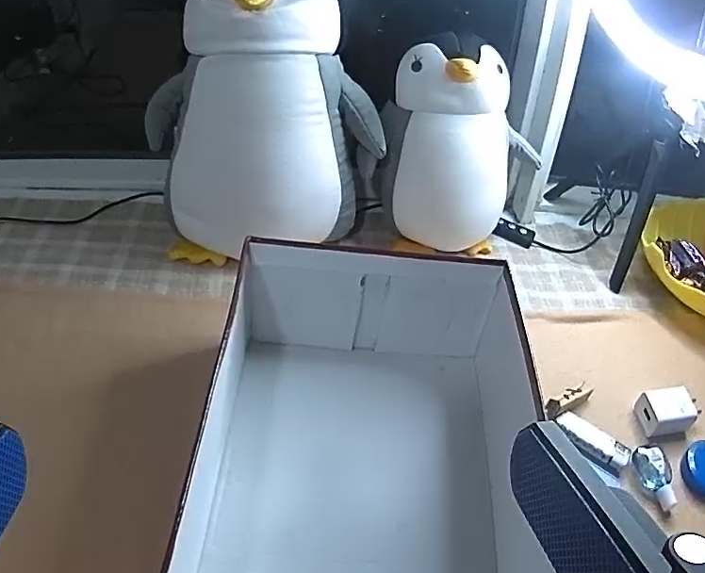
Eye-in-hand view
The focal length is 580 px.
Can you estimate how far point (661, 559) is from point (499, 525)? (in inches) approximately 12.2 in
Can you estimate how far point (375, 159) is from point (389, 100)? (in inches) approximately 2.4 in
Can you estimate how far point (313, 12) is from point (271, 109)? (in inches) approximately 3.5 in
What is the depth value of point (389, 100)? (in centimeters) approximately 54.2 cm
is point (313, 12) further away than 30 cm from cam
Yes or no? yes
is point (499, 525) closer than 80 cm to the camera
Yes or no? yes
